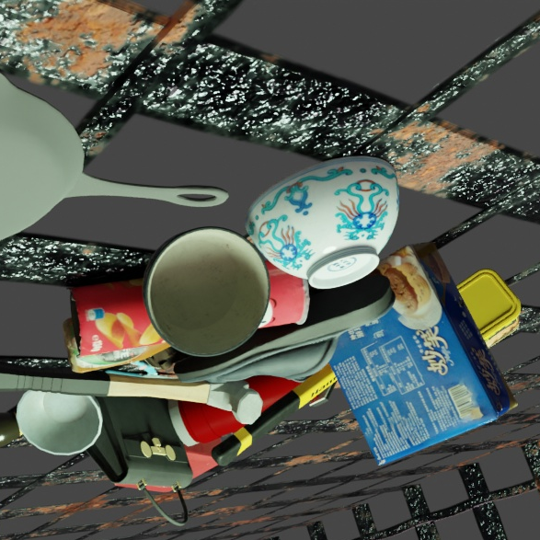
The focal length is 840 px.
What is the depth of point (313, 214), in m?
0.729
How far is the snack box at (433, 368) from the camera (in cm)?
94.3
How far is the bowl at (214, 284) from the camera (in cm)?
76.9
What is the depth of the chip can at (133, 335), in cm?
83.9
